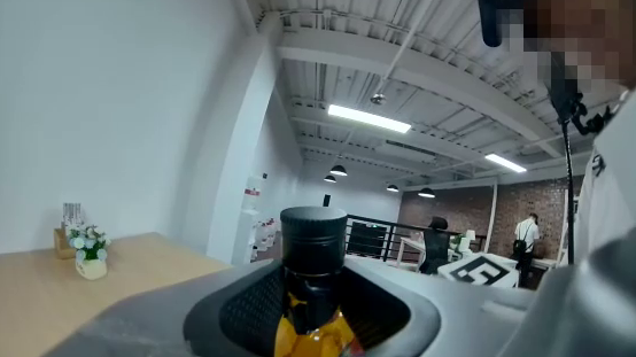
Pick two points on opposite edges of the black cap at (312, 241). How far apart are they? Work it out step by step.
Actual size ≈ 3.1 cm
Edge pixels: (282, 241), (343, 241)
Apparent size = 343 - 282 = 61 px
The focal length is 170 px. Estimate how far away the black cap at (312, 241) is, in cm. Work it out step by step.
Depth = focal length * actual size / apparent size = 170 * 3.1 / 61 = 8.6 cm
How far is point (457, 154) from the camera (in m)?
3.236
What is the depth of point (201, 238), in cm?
114.6
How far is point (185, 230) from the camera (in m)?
1.149
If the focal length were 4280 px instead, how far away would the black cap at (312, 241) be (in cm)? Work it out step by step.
Depth = focal length * actual size / apparent size = 4280 * 3.1 / 61 = 217.5 cm
